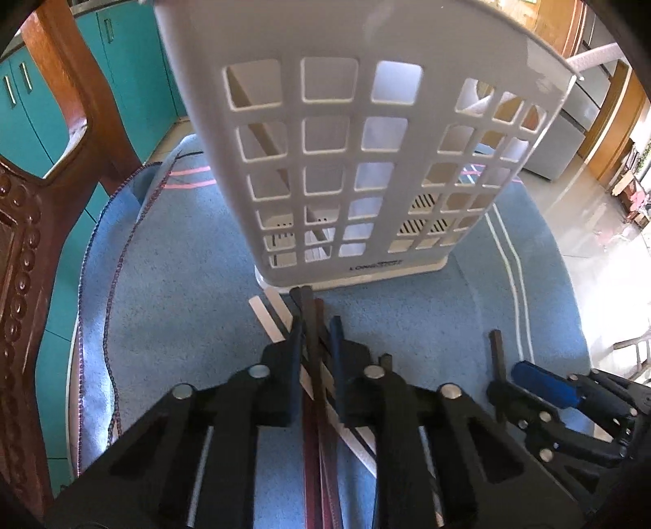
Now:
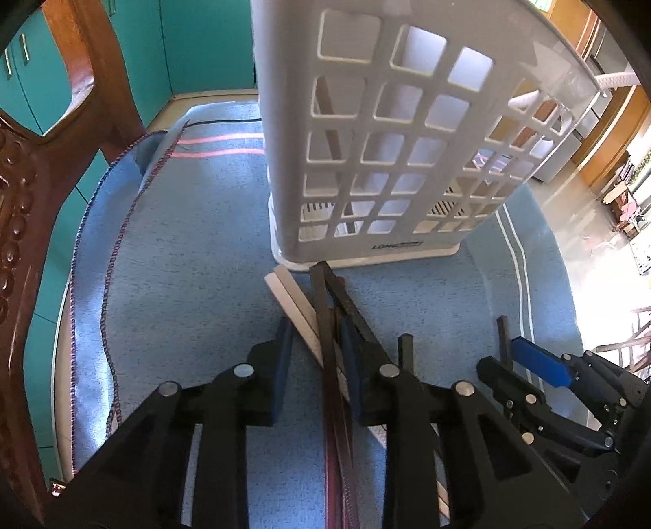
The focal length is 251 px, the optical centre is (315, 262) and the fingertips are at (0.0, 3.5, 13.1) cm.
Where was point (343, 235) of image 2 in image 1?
[315, 260]
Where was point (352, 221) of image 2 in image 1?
[320, 246]
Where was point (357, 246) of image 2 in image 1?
[333, 269]
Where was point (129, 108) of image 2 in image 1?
[123, 143]
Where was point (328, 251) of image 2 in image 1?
[305, 275]
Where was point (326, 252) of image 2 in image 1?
[304, 276]
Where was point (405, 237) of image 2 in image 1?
[381, 257]
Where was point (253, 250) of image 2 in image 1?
[238, 275]
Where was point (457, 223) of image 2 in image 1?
[435, 239]
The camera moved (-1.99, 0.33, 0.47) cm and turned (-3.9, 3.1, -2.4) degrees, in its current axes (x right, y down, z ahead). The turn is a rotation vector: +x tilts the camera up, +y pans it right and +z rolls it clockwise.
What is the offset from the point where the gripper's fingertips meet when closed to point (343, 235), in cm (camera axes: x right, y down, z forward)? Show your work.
Same point in image 1: (315, 260)
Lens distortion: small
With the camera's turn undone = (315, 260) rotated by (3.9, -3.1, 2.4) degrees = (302, 243)
Parallax in x = 302 - 343 = -41 px
Pixels from centre = 302 - 315 = -13 px
Depth = (focal length × move right - pixels from centre × move ahead) / parallax = (251 × (-1.99) - (-13) × 0.47) / (-41) = (-499.49 - (-6.11)) / (-41) = -493.38 / (-41) = 12.0 cm
Right of the camera = (x - centre x) × depth / focal length = (343 - 315) × 12.0 / 251 = 1.3 cm
Down from the camera = (y - centre y) × depth / focal length = (235 - 262) × 12.0 / 251 = -1.3 cm
Offset = (right, down, depth) - fingertips = (1.3, -1.3, 12.0) - (0.0, 3.5, 13.1) = (1.3, -4.8, -1.1) cm
Is that point where the fingertips would close? no
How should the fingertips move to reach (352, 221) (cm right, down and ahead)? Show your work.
Same point in image 1: (320, 246)
Lens distortion: small
With the camera's turn undone = (320, 246) rotated by (3.9, -3.1, 2.4) degrees = (307, 229)
Parallax in x = 307 - 352 = -45 px
Pixels from centre = 307 - 315 = -8 px
Depth = (focal length × move right - pixels from centre × move ahead) / parallax = (251 × (-1.99) - (-8) × 0.47) / (-45) = (-499.49 - (-3.76)) / (-45) = -495.73 / (-45) = 11.0 cm
Right of the camera = (x - centre x) × depth / focal length = (352 - 315) × 11.0 / 251 = 1.6 cm
Down from the camera = (y - centre y) × depth / focal length = (221 - 262) × 11.0 / 251 = -1.8 cm
Offset = (right, down, depth) - fingertips = (1.6, -1.8, 11.0) - (0.0, 3.5, 13.1) = (1.6, -5.3, -2.1) cm
Is that point where the fingertips would close? no
